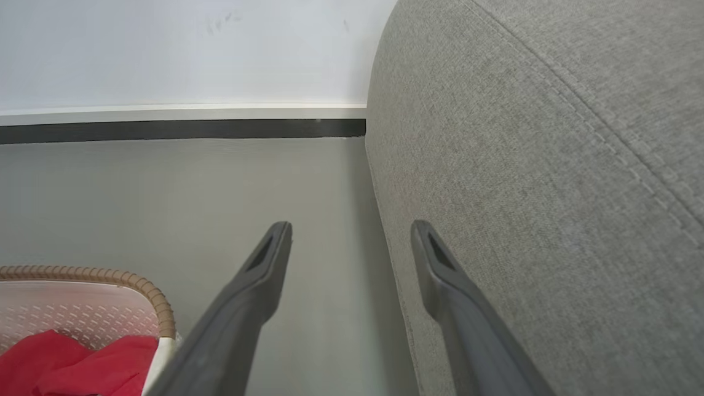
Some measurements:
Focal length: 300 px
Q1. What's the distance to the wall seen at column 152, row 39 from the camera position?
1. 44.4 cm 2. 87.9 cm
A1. 1

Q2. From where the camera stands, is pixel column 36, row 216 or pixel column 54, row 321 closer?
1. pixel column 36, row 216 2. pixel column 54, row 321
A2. 2

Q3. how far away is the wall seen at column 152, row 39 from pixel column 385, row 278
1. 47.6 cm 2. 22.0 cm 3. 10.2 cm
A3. 1

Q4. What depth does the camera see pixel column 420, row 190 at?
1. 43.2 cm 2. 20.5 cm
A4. 2

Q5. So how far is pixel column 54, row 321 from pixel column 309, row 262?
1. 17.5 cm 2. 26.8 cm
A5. 2

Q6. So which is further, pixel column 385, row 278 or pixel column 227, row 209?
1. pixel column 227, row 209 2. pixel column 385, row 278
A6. 1

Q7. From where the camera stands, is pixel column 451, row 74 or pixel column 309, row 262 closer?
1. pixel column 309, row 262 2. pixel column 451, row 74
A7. 2

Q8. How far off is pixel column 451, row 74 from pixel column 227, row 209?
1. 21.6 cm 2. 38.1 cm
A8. 2

